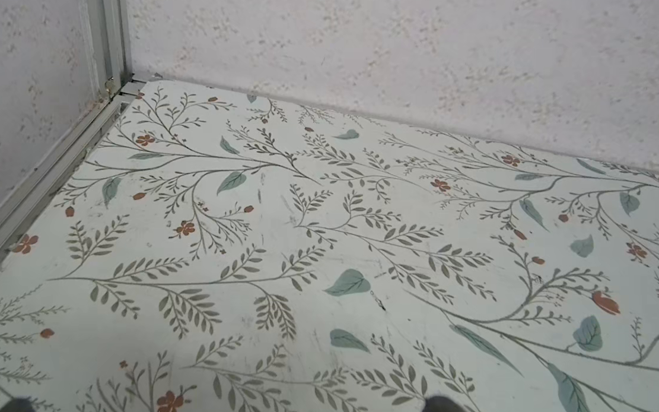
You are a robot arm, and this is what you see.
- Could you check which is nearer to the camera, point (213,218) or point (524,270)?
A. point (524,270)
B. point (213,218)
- B
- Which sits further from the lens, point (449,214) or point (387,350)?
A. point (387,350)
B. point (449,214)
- B
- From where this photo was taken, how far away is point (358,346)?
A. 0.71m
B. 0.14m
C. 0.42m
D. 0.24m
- D
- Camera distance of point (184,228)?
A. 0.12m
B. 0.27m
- B
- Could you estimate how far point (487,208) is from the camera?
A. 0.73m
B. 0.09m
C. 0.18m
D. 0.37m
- D
